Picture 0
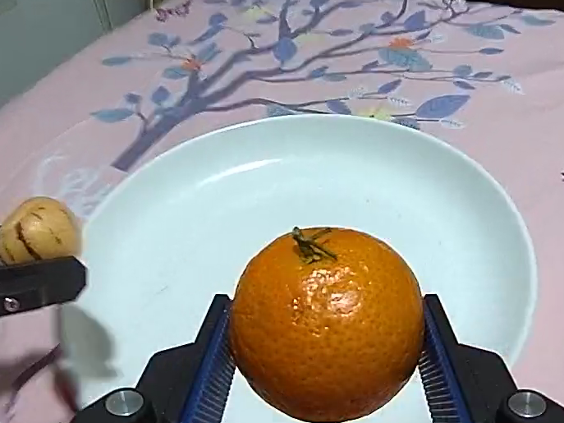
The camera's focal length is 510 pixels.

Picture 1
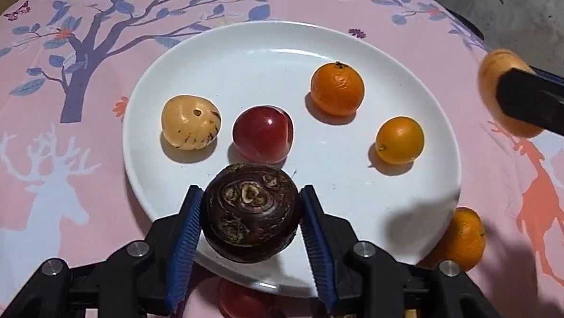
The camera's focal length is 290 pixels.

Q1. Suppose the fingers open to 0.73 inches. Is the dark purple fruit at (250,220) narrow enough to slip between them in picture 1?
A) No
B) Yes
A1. A) No

